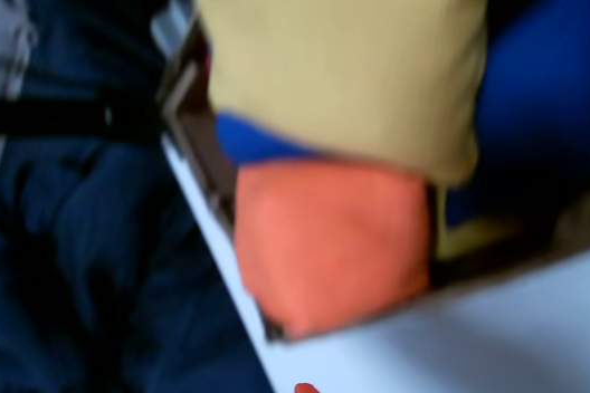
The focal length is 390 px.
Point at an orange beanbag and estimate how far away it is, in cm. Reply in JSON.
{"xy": [334, 242], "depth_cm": 11.9}
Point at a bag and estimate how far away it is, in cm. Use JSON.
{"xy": [345, 29], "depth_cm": 8.5}
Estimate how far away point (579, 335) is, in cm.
14.1
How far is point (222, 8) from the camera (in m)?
0.104
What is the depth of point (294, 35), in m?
0.095
